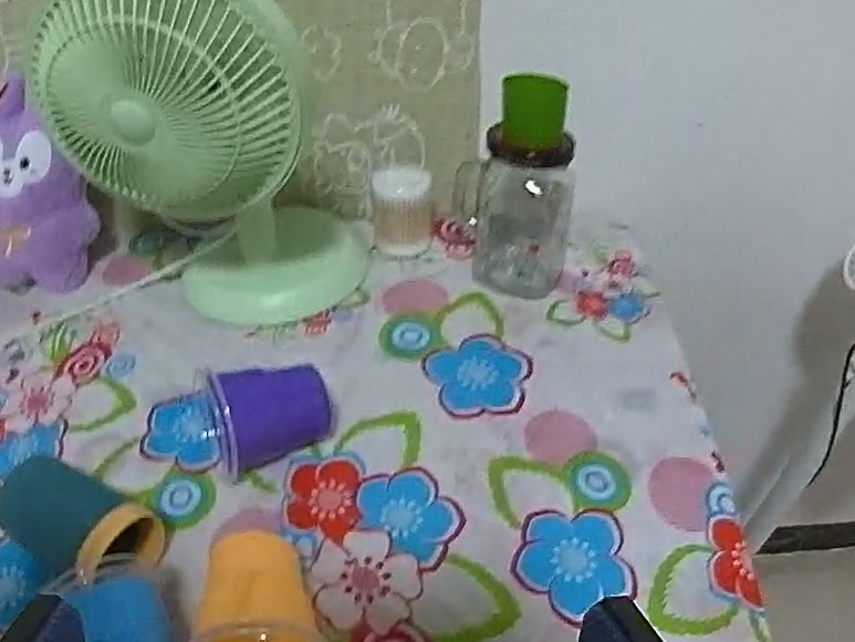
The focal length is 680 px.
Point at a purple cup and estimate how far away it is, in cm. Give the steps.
Location: (270, 413)
Endpoints: (262, 369), (283, 456)
Size in the image = √((283 - 262)² + (456 - 369)²) = 89 px
Physical size ≈ 5.9 cm
Distance from the camera = focal length × physical size / size in the image = 680 × 5.9 / 89 = 45.1 cm
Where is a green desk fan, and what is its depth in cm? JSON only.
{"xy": [166, 73], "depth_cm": 37.2}
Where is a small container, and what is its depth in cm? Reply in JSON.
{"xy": [399, 188], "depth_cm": 58.7}
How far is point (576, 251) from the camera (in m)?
0.619
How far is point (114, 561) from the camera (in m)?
0.352
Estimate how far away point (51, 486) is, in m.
0.407
